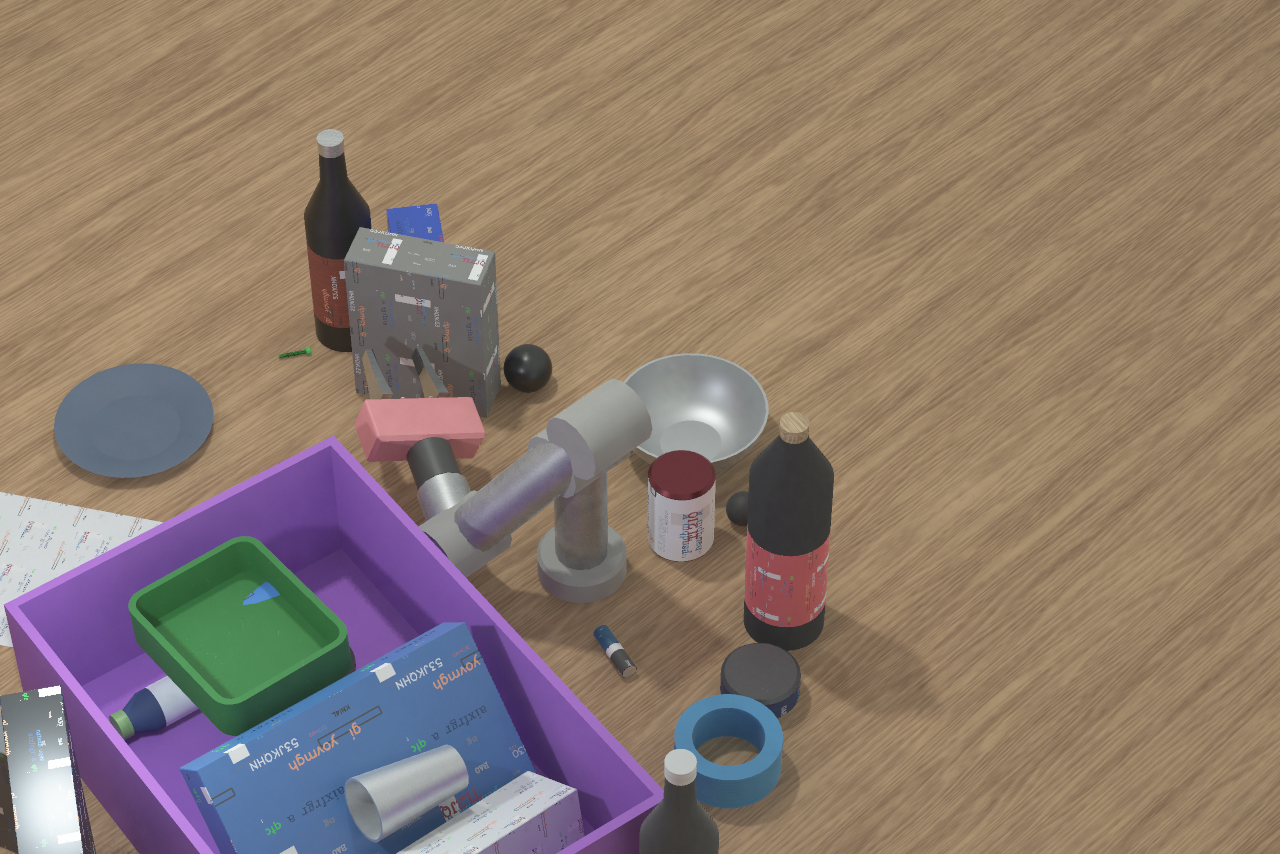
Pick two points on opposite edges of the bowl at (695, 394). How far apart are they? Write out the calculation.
Actual span ≈ 11.2 cm
Edge pixels: (689, 450), (701, 354)
Span in the image = √((701 − 689)² + (450 − 354)²) = 97 px
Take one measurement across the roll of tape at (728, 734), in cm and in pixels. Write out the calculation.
Actual span ≈ 12.1 cm
Edge pixels: (728, 694), (728, 807)
Span in the image = 807 − 694 = 113 px
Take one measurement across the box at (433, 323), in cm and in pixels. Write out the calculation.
Actual span ≈ 17.2 cm
Edge pixels: (348, 308), (498, 336)
Span in the image = √((498 − 348)² + (336 − 308)²) = 153 px
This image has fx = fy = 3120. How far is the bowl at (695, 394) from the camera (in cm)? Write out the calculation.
Distance from the camera = focal length × actual span ÷ span in the image = 3120 × 11.2 ÷ 97 = 360.2 cm
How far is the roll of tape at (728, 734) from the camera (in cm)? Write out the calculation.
Distance from the camera = focal length × actual span ÷ span in the image = 3120 × 12.1 ÷ 113 = 334.1 cm
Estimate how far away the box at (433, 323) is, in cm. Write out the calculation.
Distance from the camera = focal length × actual span ÷ span in the image = 3120 × 17.2 ÷ 153 = 350.7 cm
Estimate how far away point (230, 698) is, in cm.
315.0
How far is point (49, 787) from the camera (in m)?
2.861
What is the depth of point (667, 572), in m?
3.441
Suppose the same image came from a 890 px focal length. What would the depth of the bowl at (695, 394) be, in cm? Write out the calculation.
Distance from the camera = focal length × actual span ÷ span in the image = 890 × 11.2 ÷ 97 = 102.8 cm
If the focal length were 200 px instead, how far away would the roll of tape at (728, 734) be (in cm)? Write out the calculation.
Distance from the camera = focal length × actual span ÷ span in the image = 200 × 12.1 ÷ 113 = 21.4 cm
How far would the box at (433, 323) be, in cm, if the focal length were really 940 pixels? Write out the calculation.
Distance from the camera = focal length × actual span ÷ span in the image = 940 × 17.2 ÷ 153 = 105.7 cm
